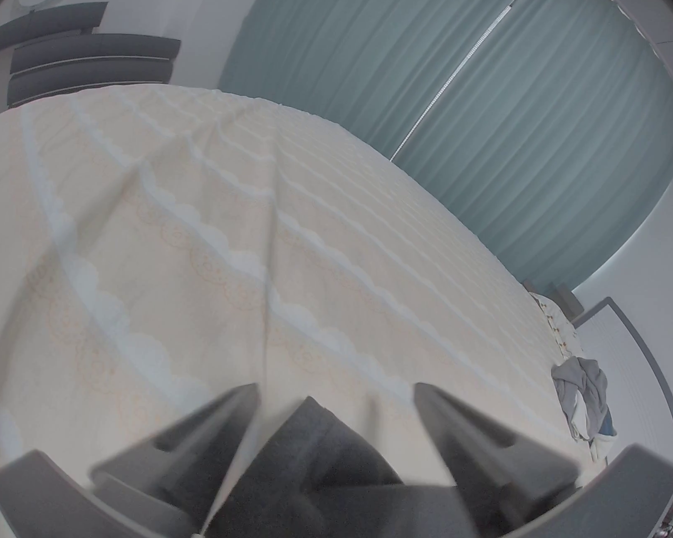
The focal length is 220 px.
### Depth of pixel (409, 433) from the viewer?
roughly 10.9 centimeters

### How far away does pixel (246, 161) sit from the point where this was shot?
roughly 22.0 centimeters

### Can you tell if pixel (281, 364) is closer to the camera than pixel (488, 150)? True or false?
true

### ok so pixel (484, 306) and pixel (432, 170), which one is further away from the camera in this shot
pixel (432, 170)

